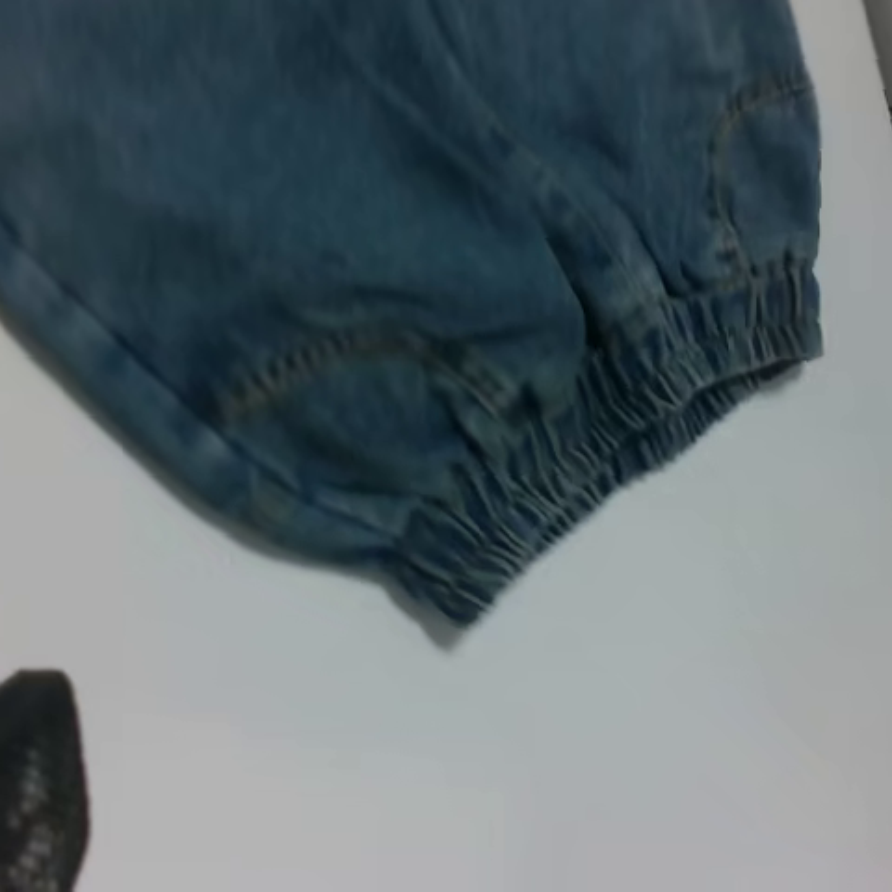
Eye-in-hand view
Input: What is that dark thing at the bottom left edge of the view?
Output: Probably the gripper's fingertip
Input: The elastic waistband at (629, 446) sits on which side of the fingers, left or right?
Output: right
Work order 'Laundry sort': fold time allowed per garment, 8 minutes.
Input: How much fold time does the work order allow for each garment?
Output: 8 minutes
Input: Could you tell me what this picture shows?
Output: A blue denim garment with a gathered elastic edge lies on a plain white surface, with a dark, textured tip poking in at the lower left.
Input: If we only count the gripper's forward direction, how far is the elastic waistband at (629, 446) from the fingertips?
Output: 12.4 inches
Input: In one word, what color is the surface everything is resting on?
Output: White
